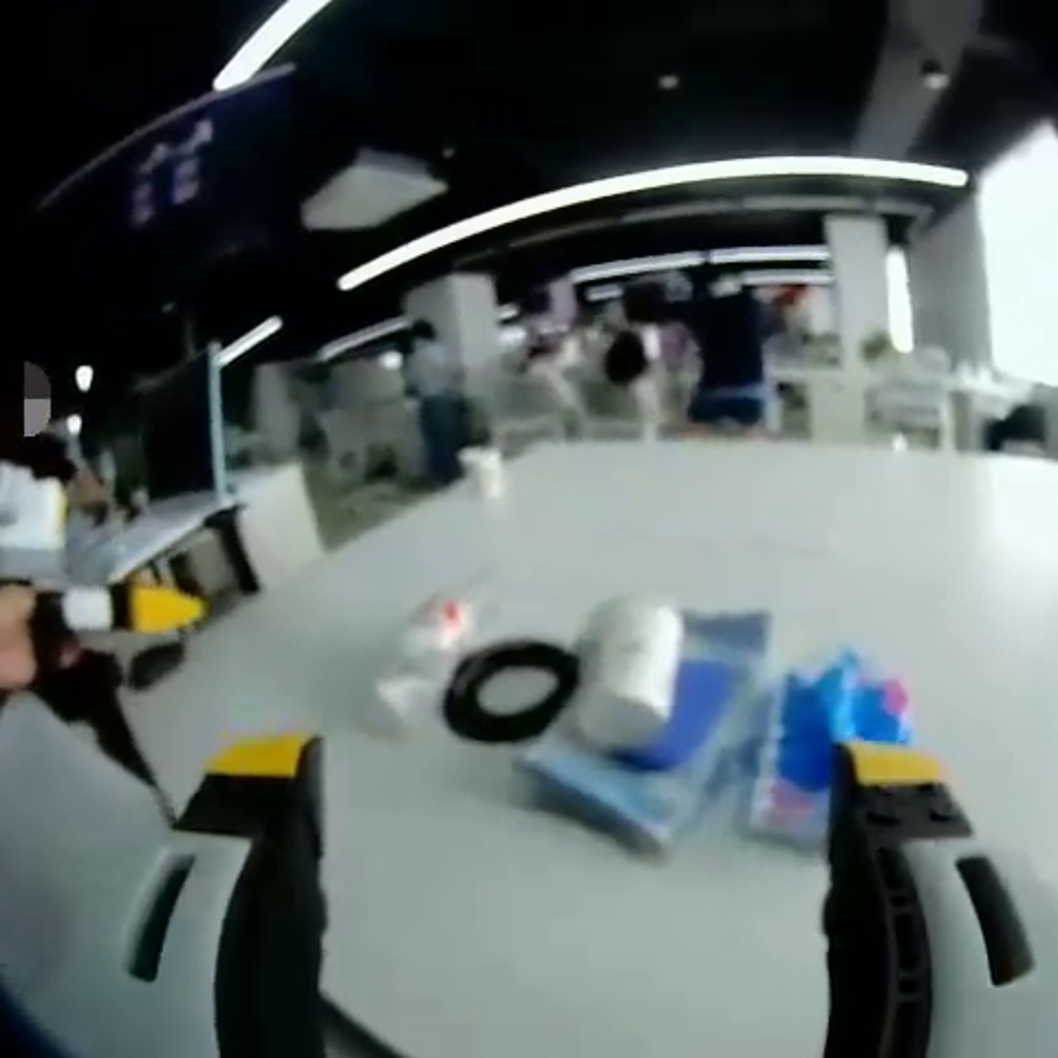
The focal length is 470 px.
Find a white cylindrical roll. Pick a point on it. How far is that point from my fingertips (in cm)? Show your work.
Where the fingertips would meet: pixel (605, 728), depth ≈ 12.8 cm
White cylindrical roll: pixel (631, 644), depth ≈ 27.9 cm
Forward = object depth - fingertip depth = 27.9 - 12.8 = 15.1 cm
Right of the fingertips ≈ 2.8 cm
Down from the fingertips ≈ 1.0 cm
Total distance = sqrt(forward^2 + right^2 + down^2) = sqrt(15.1^2 + 2.8^2 + 1.0^2) = 15.4 cm
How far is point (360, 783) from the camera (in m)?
0.275
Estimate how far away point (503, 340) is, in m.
6.103
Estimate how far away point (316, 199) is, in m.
2.196
